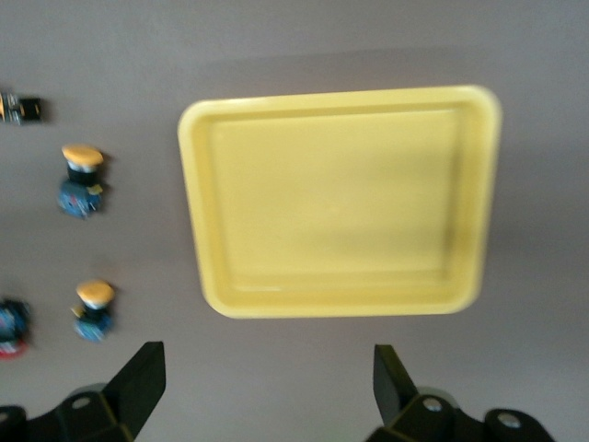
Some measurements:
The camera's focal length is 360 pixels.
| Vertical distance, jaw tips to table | 11 inches |
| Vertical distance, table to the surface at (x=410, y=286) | 0 inches |
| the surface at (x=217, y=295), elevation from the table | 1 inch |
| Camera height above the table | 16 inches |
